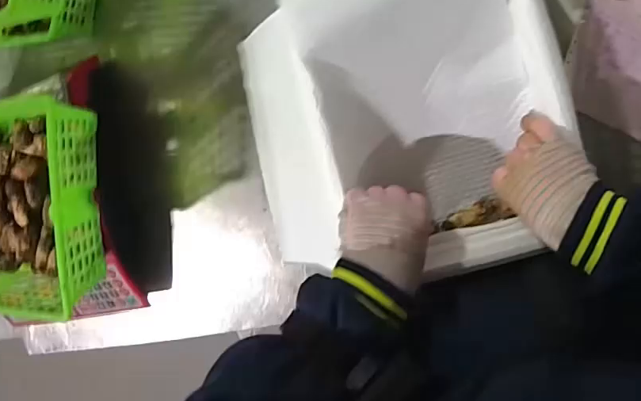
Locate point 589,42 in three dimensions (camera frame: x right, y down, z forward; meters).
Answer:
(0.289, -0.180, 0.459)

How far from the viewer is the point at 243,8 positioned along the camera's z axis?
54.7cm

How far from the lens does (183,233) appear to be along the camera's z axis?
61.1 cm

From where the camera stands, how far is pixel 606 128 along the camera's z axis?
1.631 feet

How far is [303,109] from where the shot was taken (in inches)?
17.46

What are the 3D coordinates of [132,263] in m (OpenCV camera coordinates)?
(-0.245, 0.077, 0.593)

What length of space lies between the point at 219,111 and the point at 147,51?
0.126 meters

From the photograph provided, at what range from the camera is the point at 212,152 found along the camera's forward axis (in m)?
0.582

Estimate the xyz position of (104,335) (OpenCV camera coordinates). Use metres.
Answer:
(-0.331, 0.193, 0.664)

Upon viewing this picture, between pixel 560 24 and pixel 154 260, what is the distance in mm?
570

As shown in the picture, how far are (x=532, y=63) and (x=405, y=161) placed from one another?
0.162 meters

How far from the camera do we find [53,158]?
0.396 metres

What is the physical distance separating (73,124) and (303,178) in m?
0.245

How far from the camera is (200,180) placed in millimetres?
590

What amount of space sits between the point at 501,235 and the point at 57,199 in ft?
1.391

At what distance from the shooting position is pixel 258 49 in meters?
0.499

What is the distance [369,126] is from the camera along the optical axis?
0.473 m

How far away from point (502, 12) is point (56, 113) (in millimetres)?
426
